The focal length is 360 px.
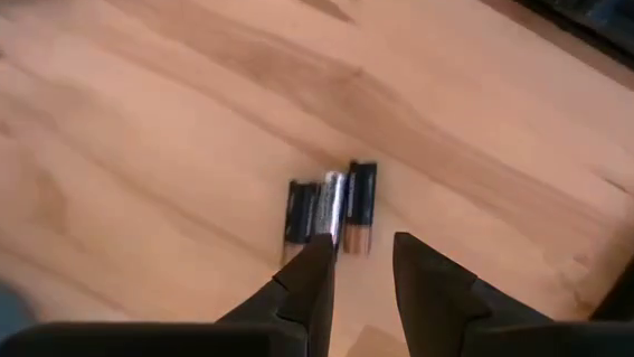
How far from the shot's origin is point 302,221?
0.182 meters

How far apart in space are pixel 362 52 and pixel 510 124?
0.083 metres

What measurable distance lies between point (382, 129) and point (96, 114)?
0.492ft

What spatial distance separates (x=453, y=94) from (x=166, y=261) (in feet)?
0.578

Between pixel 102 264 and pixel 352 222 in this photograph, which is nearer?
pixel 352 222

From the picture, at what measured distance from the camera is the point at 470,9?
177 millimetres

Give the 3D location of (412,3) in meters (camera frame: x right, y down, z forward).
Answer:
(0.047, -0.085, 0.178)

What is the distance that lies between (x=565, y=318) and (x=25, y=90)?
313mm

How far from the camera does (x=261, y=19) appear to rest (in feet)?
0.601

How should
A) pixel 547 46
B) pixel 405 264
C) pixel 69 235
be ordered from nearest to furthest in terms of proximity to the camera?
pixel 405 264 → pixel 547 46 → pixel 69 235

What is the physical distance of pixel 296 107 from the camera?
187mm

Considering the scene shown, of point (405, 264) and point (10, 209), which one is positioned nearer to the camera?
point (405, 264)

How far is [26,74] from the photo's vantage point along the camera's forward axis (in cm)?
19.3

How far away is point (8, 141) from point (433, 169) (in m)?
0.227

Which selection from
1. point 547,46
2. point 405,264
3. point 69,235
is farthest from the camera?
point 69,235

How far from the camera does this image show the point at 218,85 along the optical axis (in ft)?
0.617

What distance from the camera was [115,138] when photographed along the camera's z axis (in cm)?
19.4

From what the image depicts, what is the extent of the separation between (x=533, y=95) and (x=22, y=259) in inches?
11.37

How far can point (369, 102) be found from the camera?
7.26 inches

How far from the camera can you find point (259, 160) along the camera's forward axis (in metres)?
0.191

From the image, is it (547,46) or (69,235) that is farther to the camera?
(69,235)

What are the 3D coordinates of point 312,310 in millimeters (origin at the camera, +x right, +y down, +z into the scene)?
(-1, 23, 64)

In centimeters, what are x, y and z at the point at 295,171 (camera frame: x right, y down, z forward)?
(-1.1, -0.3, 19.0)
